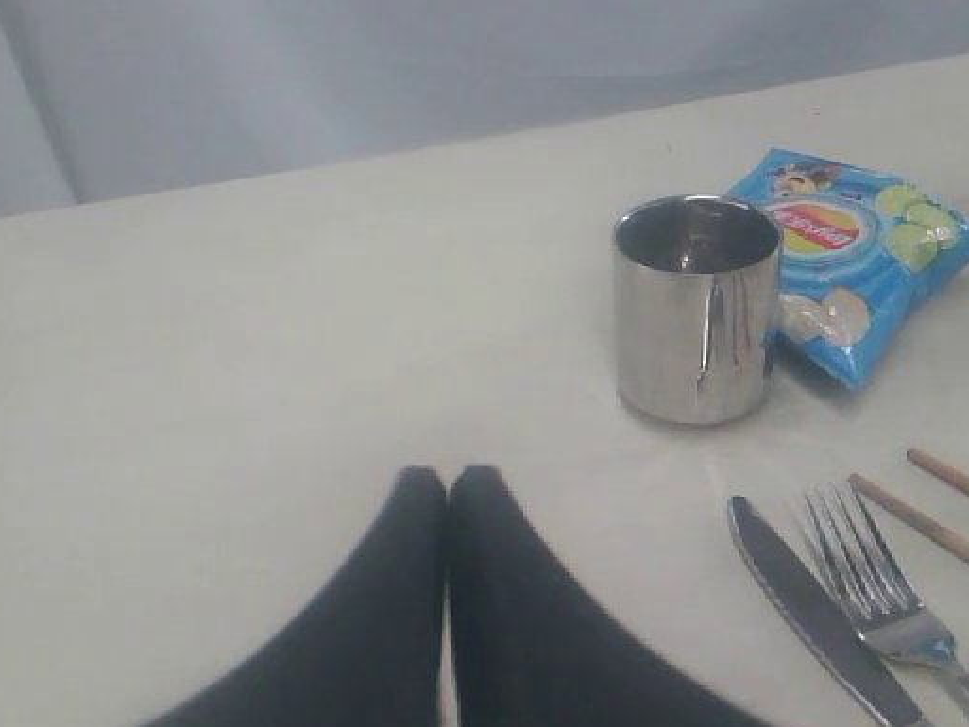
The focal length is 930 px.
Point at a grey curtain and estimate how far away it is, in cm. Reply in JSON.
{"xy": [420, 6], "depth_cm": 88.7}
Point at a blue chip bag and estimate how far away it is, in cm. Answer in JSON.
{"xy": [852, 252], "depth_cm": 40.4}
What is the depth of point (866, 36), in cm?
97.2
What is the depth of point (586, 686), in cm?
6.6
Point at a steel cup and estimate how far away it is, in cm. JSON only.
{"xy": [697, 308], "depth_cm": 34.2}
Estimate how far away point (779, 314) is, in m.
0.366
